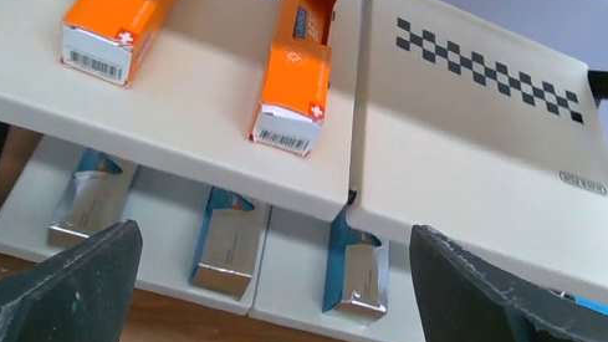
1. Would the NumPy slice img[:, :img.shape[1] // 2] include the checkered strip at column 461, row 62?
No.
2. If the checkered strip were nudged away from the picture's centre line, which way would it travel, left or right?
Right.
